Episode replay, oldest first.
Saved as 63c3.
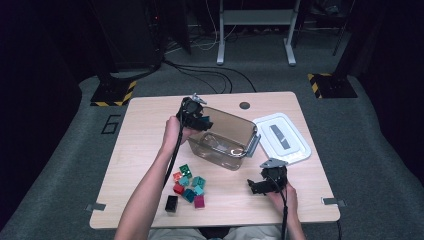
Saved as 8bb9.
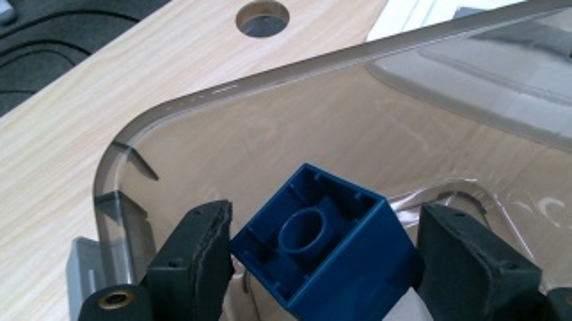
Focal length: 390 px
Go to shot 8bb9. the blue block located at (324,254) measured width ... 0.045 m
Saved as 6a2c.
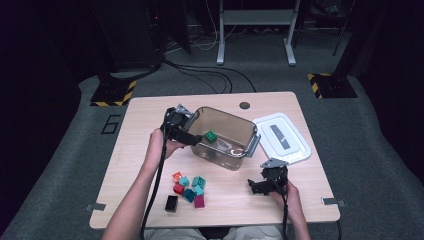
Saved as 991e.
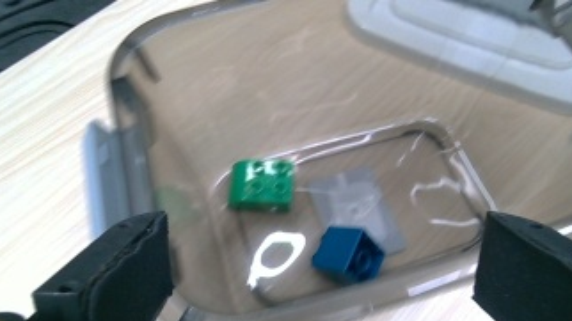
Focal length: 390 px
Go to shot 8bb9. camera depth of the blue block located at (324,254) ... 0.094 m
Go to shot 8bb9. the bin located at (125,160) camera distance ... 0.147 m
